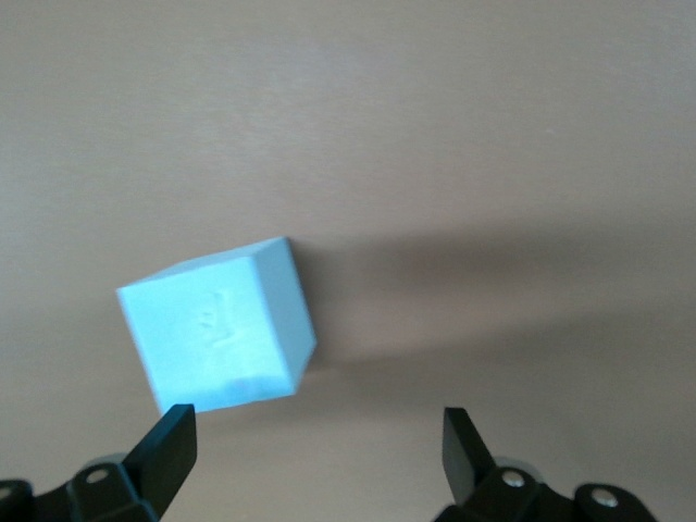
How much more forward travel do the fingers need to be level with the blue block?
Answer:
Approximately 0.4 inches
left/right + up/down from the gripper's centerline to the blue block
Answer:
1.7 inches left / 1.4 inches up
